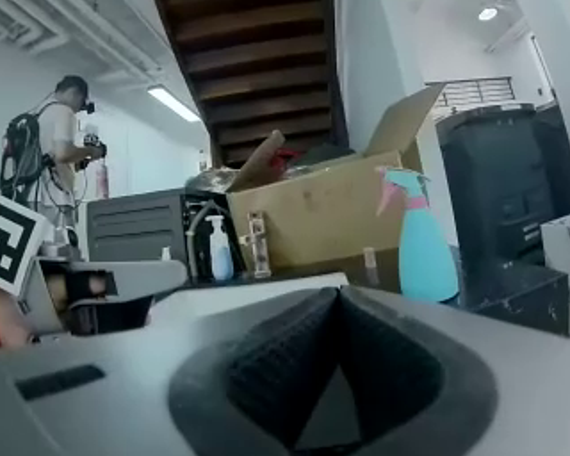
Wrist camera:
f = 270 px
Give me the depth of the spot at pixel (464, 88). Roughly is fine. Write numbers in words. Fifteen feet.
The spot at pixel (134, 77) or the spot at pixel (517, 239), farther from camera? The spot at pixel (134, 77).
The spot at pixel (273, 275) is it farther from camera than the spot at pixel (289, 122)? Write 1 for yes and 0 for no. 0
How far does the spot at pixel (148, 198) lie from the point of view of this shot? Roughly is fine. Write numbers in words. Four feet.
